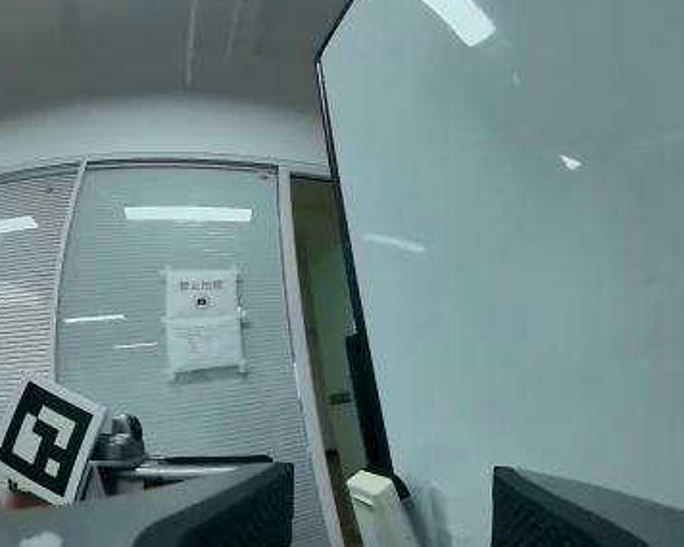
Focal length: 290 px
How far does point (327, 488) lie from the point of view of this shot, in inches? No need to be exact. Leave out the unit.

43

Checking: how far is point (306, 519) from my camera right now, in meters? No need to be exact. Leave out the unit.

1.01

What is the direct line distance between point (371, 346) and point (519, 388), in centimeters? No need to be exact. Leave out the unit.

19

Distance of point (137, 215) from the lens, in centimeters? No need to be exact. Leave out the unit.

133

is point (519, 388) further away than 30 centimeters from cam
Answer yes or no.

No

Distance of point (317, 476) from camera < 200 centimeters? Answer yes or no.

Yes

